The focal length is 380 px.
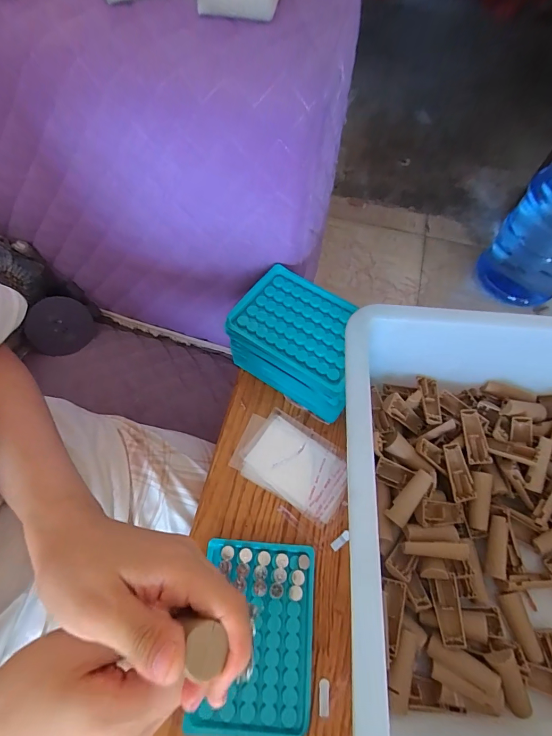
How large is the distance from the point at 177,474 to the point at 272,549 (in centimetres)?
12.8

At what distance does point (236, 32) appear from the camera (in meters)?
0.30

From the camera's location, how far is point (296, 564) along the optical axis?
330mm

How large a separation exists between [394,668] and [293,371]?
0.800 ft

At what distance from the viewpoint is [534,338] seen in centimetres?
32.3

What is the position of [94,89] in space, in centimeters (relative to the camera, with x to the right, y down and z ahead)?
(-15.6, -24.0, 32.3)

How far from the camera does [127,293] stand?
1.650 feet

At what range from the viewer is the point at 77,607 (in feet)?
0.55

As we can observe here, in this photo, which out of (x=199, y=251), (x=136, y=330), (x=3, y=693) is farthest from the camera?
(x=136, y=330)

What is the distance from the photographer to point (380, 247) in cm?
120.1

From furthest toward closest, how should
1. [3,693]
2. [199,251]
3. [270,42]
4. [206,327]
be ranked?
[206,327], [199,251], [270,42], [3,693]

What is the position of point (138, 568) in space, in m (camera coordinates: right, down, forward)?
(-0.065, 0.095, 0.177)

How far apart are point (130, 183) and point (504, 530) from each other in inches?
18.84

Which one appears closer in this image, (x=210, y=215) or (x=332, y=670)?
(x=332, y=670)

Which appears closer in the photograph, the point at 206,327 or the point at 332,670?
the point at 332,670

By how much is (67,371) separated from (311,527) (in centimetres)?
38.4

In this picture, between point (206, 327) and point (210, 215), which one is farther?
point (206, 327)

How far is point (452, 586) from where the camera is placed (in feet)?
0.98

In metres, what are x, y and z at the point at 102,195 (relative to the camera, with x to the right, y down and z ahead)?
(-0.182, -0.182, 0.396)

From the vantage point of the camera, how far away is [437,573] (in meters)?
0.30

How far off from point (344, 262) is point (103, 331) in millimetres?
833

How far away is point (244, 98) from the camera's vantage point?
298 mm

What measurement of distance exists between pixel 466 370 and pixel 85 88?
0.43m
